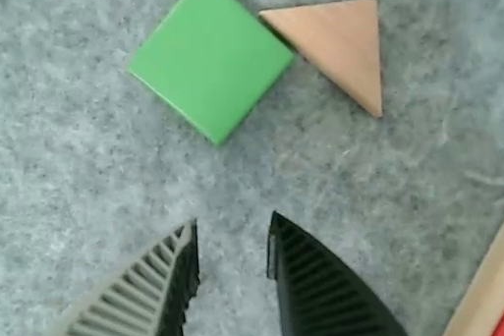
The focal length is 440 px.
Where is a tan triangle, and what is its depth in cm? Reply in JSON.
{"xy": [336, 34], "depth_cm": 13.0}
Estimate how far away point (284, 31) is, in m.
0.129
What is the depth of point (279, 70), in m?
0.129
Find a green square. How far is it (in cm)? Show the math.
Location: (211, 59)
Endpoints: (164, 19), (258, 99)
Size in the image = √((258 - 164)² + (99 - 19)²) = 123 px
True size ≈ 3.4 cm
Depth = focal length · true size / size in the image = 440 · 3.4 / 123 = 12.2 cm
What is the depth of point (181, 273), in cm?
10.9
